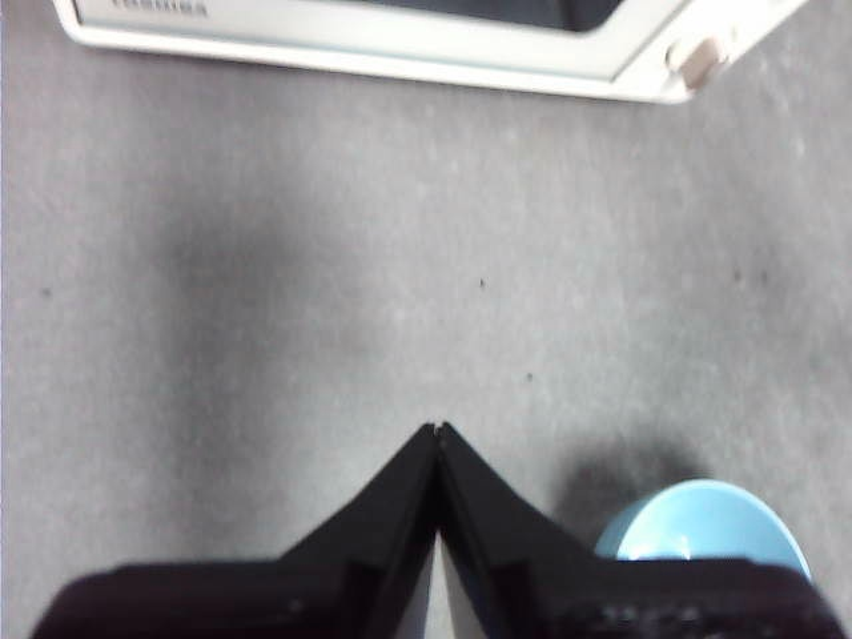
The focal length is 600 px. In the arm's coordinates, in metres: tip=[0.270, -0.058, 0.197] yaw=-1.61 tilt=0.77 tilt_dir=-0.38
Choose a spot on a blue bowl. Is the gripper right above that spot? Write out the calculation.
Blue bowl: at (699, 518)
Spot straight below the gripper: (320, 512)
Gap right in the picture ≈ 0.196 m
Gap up in the picture ≈ -0.002 m
Picture right, in the arm's axes = (cos(yaw), sin(yaw)) = (cos(-1.61), sin(-1.61)) = (-0.039, -0.999)
Picture up, in the arm's axes = (-sin(yaw), cos(yaw)) = (0.999, -0.039)
Move = gap right × picture right + gap up × picture up = 0.196 × (-0.039, -0.999) + (-0.002) × (0.999, -0.039) = (-0.010, -0.196) m
New position = tip + move = (0.270, -0.058) + (-0.010, -0.196) = (0.260, -0.254) m
Distance to move = √((-0.010)² + (-0.196)²) = 0.196 m
Lined up (within 0.02 m)? 0.196 ≥ 0.02, so no
